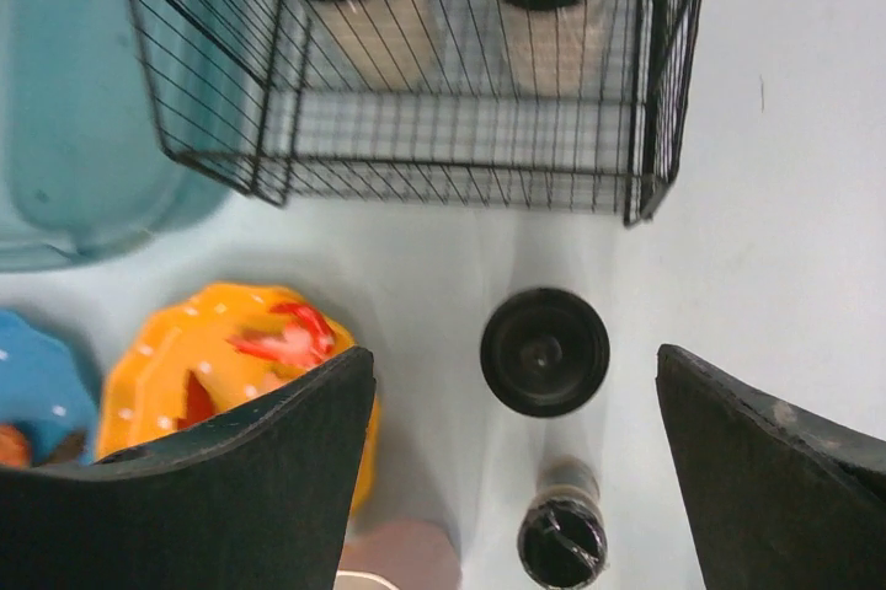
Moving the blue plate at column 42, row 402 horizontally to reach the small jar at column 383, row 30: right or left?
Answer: right
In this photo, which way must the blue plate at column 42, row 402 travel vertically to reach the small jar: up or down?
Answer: up
